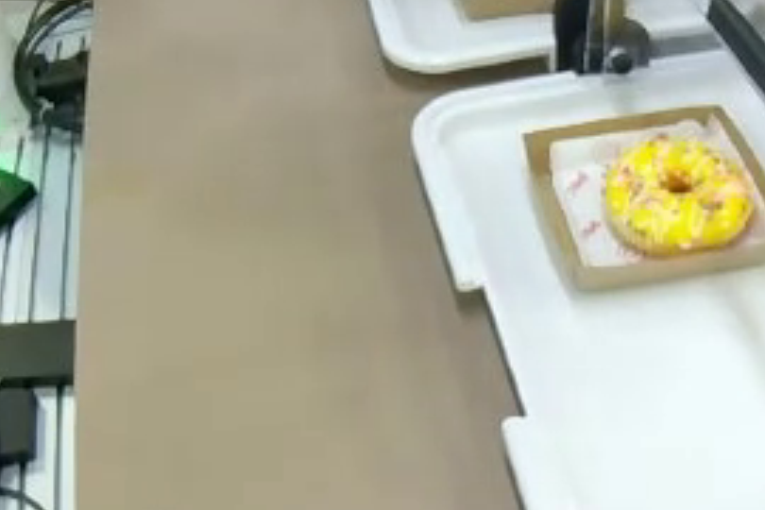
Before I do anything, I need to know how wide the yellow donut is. about 92 millimetres
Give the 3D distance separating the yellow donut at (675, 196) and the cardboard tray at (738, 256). about 55 millimetres
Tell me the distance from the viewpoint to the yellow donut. about 626 millimetres
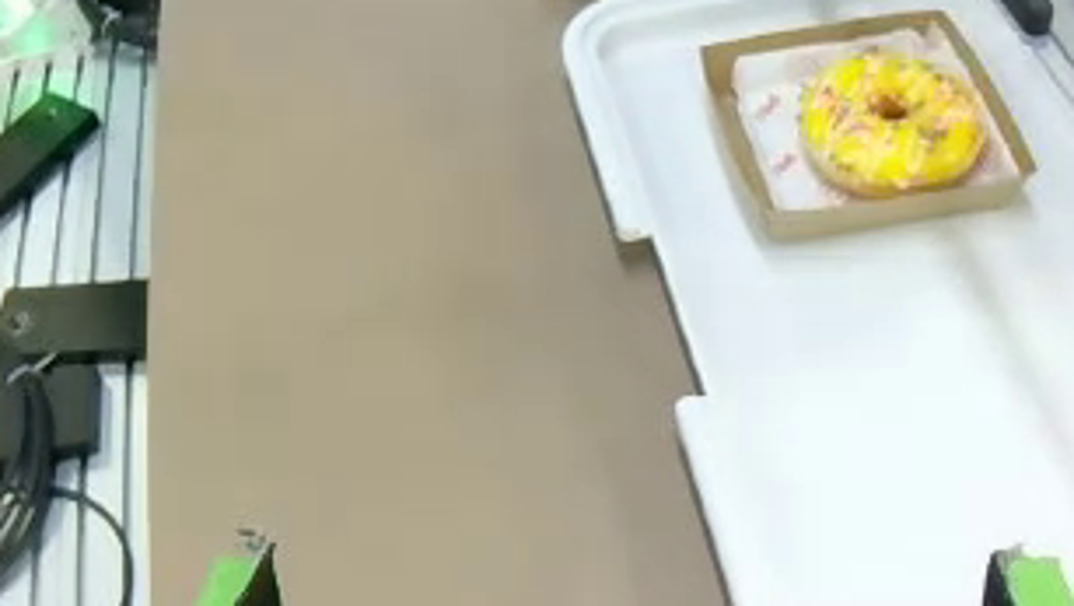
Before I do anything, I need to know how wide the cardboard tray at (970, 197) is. about 149 millimetres
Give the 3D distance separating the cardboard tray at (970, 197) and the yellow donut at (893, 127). about 53 millimetres
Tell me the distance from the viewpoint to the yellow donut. about 620 millimetres
